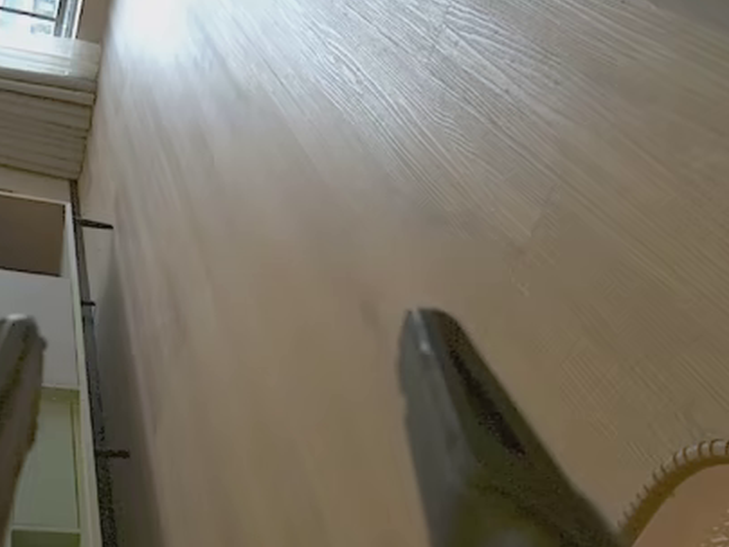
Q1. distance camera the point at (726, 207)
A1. 63.5 centimeters

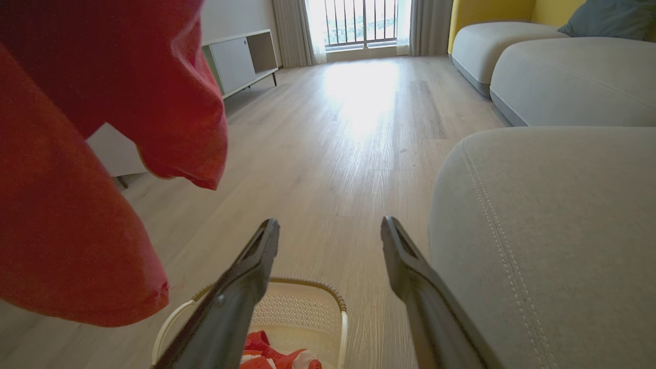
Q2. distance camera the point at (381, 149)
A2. 115.9 centimeters

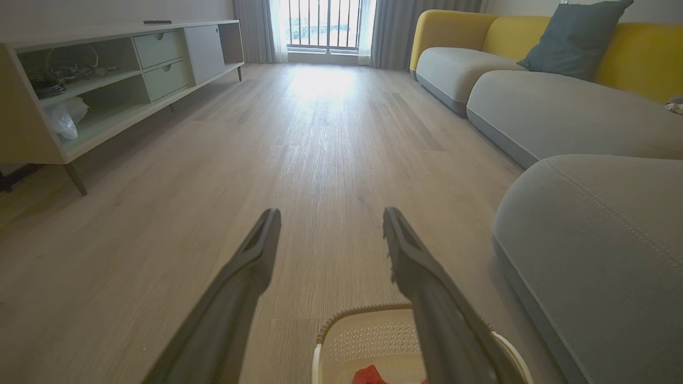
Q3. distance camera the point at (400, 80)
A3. 256.4 centimeters

